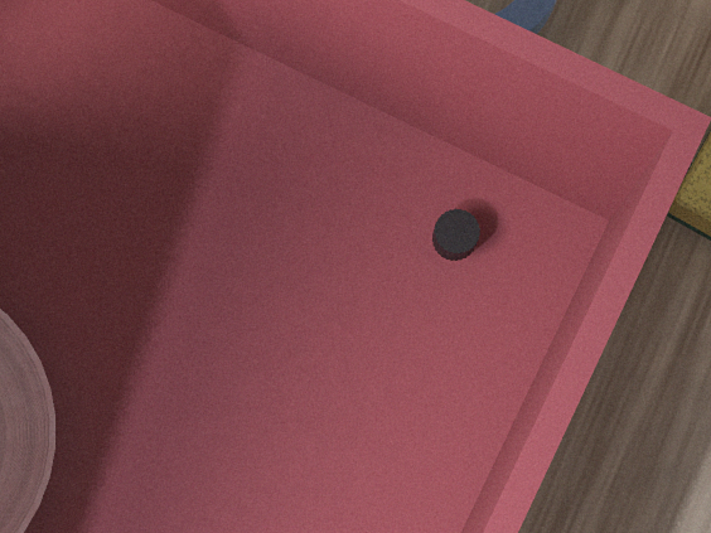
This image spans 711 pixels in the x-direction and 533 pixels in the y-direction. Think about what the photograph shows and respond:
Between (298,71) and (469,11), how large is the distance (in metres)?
0.185

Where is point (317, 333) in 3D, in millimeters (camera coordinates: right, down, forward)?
(-20, 34, 883)

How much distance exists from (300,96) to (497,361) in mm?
172

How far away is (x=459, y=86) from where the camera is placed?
811 mm

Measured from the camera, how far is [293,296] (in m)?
0.886

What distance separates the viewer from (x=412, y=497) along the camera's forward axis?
867 millimetres

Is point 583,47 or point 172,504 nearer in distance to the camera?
point 172,504

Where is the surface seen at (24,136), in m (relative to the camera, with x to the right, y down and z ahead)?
(-0.171, -0.067, 0.901)

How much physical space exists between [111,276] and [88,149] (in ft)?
0.225

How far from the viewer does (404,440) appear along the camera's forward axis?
0.872m

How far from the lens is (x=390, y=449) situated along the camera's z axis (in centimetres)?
87.1

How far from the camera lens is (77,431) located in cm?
87.0

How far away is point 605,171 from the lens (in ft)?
2.714

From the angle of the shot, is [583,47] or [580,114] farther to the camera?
[583,47]

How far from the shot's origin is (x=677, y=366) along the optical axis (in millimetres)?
886

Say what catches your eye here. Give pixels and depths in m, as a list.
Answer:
- cap (455,234): 0.875 m

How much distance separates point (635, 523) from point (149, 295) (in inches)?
10.67
